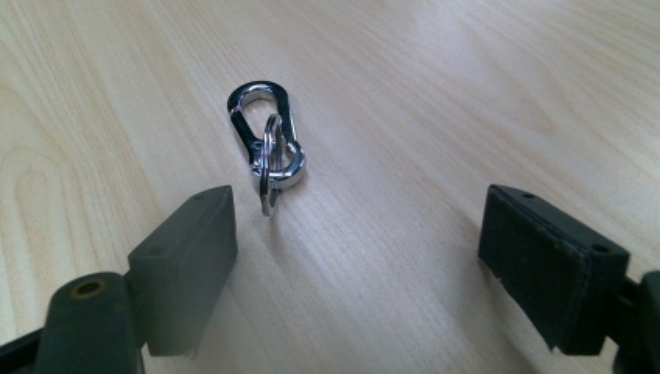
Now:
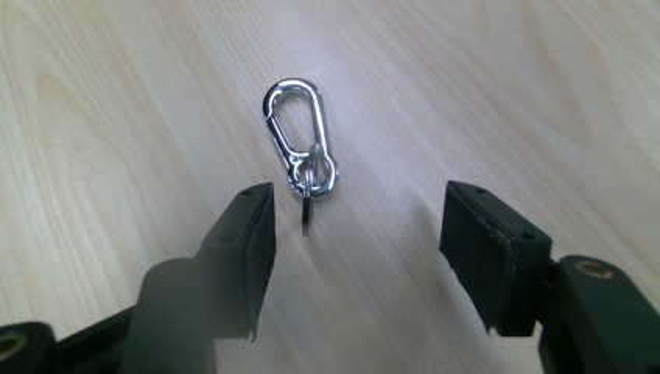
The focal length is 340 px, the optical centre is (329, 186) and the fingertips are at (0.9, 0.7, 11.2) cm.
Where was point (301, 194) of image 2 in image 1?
[259, 175]
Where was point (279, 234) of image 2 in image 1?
[239, 229]
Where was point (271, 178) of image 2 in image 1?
[231, 171]
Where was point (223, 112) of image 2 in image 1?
[186, 115]
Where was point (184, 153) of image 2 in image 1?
[138, 151]
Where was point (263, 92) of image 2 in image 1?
[229, 97]
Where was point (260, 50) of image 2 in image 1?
[230, 65]
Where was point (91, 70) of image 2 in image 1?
[53, 82]
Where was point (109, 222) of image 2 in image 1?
[32, 223]
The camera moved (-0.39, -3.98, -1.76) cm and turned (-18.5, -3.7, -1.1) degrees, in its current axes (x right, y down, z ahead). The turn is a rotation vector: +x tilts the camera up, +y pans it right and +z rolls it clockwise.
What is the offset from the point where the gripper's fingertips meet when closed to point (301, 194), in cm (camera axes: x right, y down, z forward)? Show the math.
Match in image 1: (259, 175)
Lens distortion: small
Without the rotation = (259, 175) rotated by (18.5, 3.7, 1.1) degrees = (279, 59)
Disparity in y = 59 - 194 = -135 px
Pixels from centre = 59 - 186 = -127 px
Depth = (focal length · move down - pixels from centre · move ahead) / disparity = (340 · (-3.98) - (-127) · (-1.76)) / (-135) = (-1353.2 - 223.52) / (-135) = -1576.72 / (-135) = 11.7 cm
Right of the camera = (x - centre x) · depth / focal length = (301 - 329) · 11.7 / 340 = -1.0 cm
Down from the camera = (y - centre y) · depth / focal length = (194 - 186) · 11.7 / 340 = 0.3 cm
From the fingertips = (right, down, depth) - fingertips = (-1.0, 0.3, 11.7) - (0.9, 0.7, 11.2) = (-1.9, -0.4, 0.5) cm
Would the fingertips close on that exact spot? yes
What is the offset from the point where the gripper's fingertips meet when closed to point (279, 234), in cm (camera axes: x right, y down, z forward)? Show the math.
Match in image 1: (239, 229)
Lens distortion: small
Without the rotation = (239, 229) rotated by (18.5, 3.7, 1.1) degrees = (262, 117)
Disparity in y = 117 - 234 = -117 px
Pixels from centre = 117 - 186 = -69 px
Depth = (focal length · move down - pixels from centre · move ahead) / disparity = (340 · (-3.98) - (-69) · (-1.76)) / (-117) = (-1353.2 - 121.44) / (-117) = -1474.64 / (-117) = 12.6 cm
Right of the camera = (x - centre x) · depth / focal length = (279 - 329) · 12.6 / 340 = -1.9 cm
Down from the camera = (y - centre y) · depth / focal length = (234 - 186) · 12.6 / 340 = 1.8 cm
From the fingertips = (right, down, depth) - fingertips = (-1.9, 1.8, 12.6) - (0.9, 0.7, 11.2) = (-2.8, 1.1, 1.4) cm
Would the fingertips close on that exact spot? maybe
